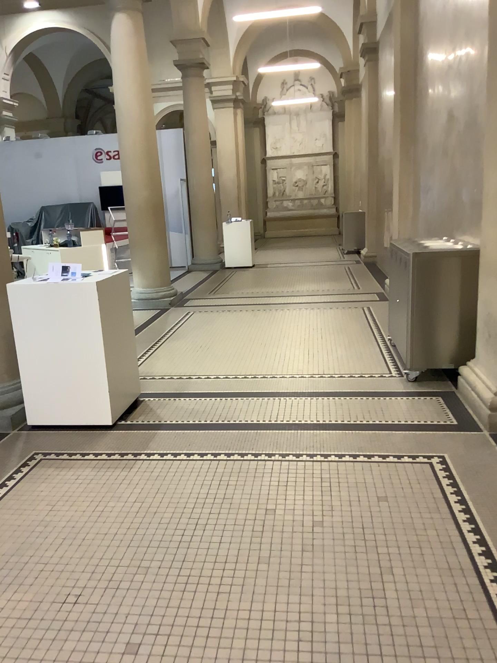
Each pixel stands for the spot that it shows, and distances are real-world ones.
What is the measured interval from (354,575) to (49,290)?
2.50 m

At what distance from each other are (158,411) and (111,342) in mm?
635

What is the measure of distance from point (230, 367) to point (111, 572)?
2.68m

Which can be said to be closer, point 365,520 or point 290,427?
point 365,520

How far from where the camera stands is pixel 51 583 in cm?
219

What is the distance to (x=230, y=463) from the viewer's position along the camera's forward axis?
3127 mm

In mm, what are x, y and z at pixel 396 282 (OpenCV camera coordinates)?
(1153, -325, 4266)

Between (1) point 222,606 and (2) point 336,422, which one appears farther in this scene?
(2) point 336,422

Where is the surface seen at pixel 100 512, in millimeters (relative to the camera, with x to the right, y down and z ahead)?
(-710, 914, 2668)

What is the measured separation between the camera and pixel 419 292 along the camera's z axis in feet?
13.4

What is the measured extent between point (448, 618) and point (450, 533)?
1.64ft

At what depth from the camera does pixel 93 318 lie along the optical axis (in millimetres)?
3520

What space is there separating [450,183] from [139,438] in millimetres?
3410

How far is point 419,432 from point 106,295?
2.17 metres

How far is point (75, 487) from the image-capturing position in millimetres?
2928

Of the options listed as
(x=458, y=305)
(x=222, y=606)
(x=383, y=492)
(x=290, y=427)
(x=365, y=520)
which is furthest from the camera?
(x=458, y=305)

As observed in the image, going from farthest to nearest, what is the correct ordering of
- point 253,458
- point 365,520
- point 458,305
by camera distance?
1. point 458,305
2. point 253,458
3. point 365,520

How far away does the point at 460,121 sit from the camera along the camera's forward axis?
452 cm

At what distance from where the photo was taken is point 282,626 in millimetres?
1919

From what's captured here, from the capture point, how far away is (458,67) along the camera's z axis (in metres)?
4.39

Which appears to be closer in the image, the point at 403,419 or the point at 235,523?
the point at 235,523

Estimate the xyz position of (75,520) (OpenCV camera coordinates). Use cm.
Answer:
(-82, 93, 261)

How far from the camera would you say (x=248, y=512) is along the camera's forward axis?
2.62 meters
